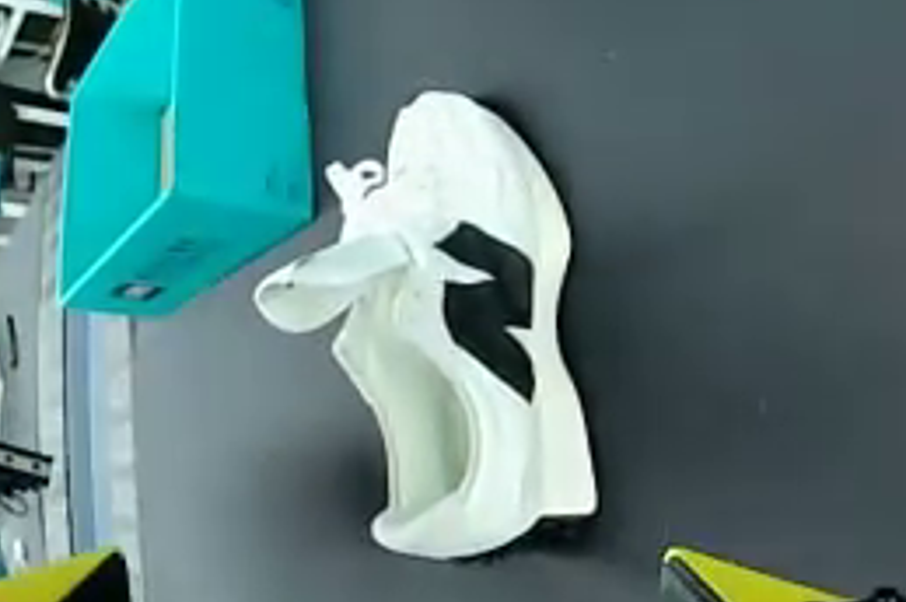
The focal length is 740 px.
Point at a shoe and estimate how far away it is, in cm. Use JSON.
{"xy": [439, 281], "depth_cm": 39.2}
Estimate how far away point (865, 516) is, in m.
0.28
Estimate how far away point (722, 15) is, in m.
0.36
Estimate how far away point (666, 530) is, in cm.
36.0
